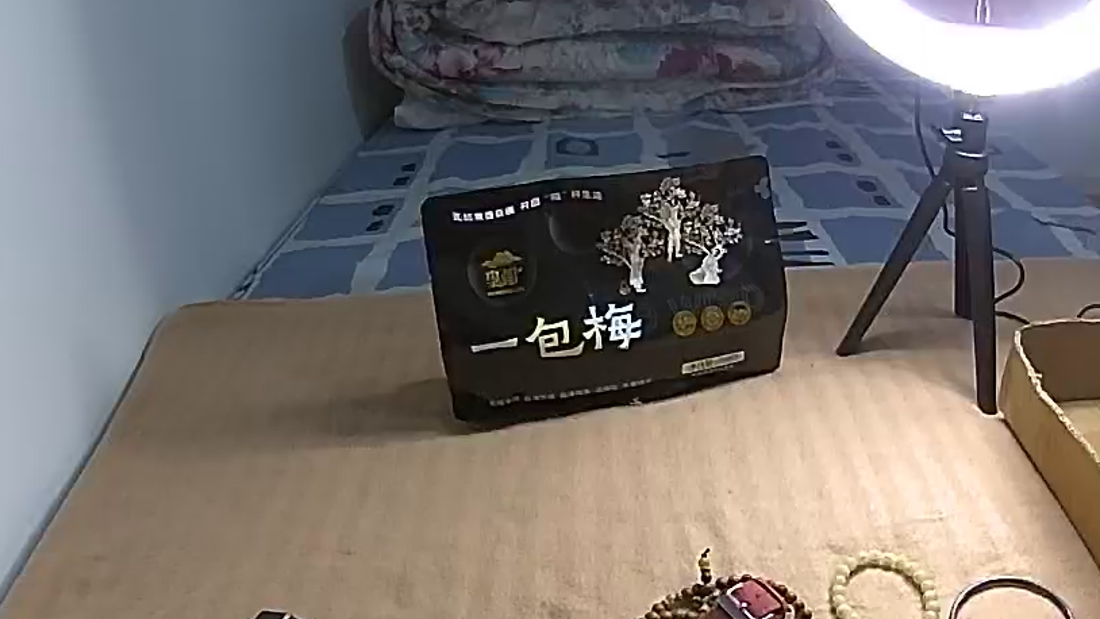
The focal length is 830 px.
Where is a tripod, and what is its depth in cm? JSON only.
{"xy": [964, 161], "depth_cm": 52.8}
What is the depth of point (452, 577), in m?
0.434
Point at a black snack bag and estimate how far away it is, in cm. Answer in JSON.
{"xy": [626, 283], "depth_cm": 54.5}
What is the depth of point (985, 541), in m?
0.442
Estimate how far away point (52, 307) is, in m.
0.488
